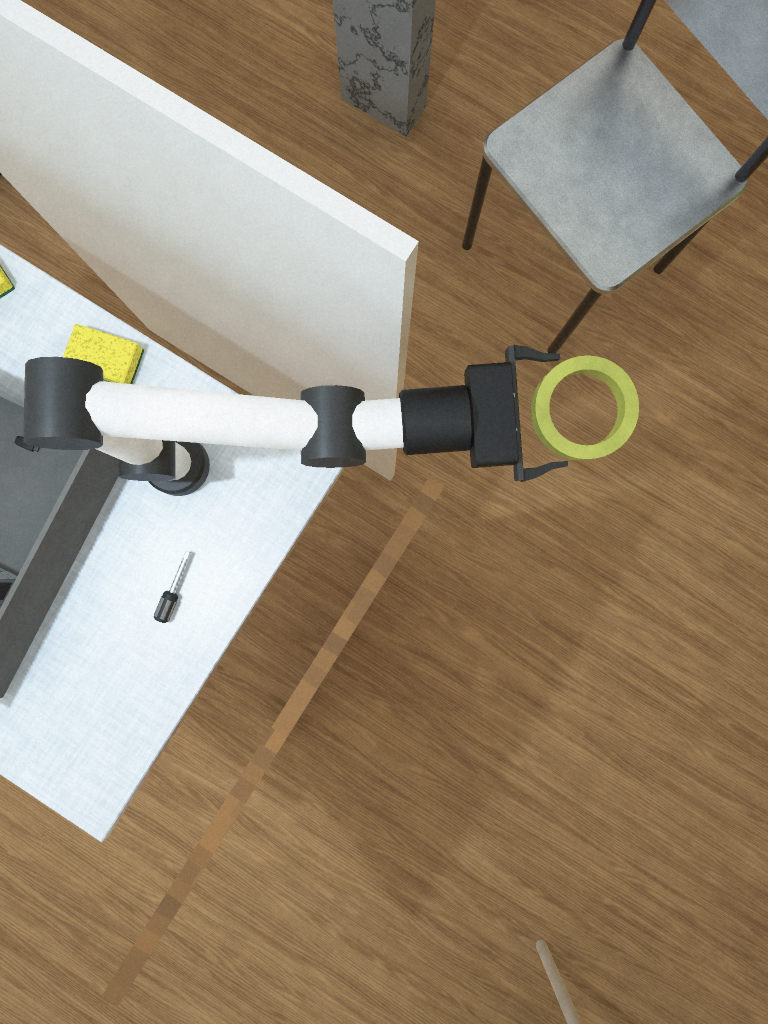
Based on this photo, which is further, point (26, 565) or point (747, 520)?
point (747, 520)

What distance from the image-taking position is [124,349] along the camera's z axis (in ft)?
3.269

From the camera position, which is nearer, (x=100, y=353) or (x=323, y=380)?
(x=100, y=353)

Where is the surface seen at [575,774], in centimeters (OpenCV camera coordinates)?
(50.0, 68.5, 185.1)

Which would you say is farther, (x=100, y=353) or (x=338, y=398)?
(x=100, y=353)

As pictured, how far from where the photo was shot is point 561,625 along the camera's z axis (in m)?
1.886

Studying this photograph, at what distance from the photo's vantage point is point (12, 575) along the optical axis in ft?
3.236

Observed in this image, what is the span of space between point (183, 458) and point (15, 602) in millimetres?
275

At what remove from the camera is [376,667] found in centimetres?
187.6

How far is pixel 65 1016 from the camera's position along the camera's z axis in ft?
5.896

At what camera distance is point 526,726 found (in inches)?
73.32

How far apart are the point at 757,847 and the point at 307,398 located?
1825 mm

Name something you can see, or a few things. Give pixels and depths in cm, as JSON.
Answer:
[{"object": "screwdriver", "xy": [170, 595], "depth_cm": 97.5}, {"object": "sponge", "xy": [105, 353], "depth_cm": 99.6}]

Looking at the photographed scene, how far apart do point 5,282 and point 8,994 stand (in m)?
1.792

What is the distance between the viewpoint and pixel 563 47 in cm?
203.5

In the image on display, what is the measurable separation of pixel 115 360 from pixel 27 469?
0.201 metres

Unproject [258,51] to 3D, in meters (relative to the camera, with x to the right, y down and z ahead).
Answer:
(-0.360, -1.321, 2.034)

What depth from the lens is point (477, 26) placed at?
6.695 feet
